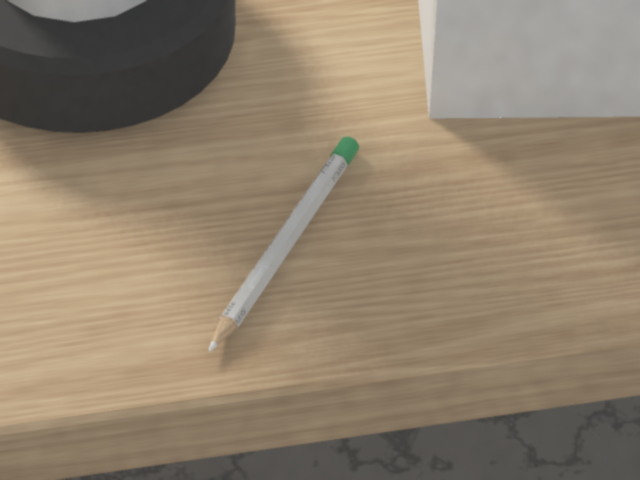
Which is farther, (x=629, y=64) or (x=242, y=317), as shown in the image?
(x=629, y=64)

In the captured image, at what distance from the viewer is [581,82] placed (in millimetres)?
840

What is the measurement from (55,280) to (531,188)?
16.5 cm

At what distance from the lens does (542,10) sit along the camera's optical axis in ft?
2.67

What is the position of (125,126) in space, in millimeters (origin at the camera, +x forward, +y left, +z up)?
(839, 67, 39)

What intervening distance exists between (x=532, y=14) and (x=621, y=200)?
70 millimetres

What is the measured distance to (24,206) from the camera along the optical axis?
817mm

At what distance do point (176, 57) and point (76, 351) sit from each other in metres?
0.12

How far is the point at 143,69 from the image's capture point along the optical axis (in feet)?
2.70

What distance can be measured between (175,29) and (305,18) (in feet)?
0.24

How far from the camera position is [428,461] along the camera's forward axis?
1731mm

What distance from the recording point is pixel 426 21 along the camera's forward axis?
2.810 ft

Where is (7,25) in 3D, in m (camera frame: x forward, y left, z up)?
(0.827, 0.107, 0.073)

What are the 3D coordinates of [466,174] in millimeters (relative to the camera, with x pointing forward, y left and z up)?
(831, -50, 22)

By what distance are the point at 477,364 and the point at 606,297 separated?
0.170 feet

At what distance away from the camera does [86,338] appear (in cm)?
77.7

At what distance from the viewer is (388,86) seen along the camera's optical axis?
2.825 ft

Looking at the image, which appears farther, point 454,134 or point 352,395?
point 454,134

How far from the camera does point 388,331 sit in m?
0.78

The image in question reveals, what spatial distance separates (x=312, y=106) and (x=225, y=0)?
4.8 centimetres
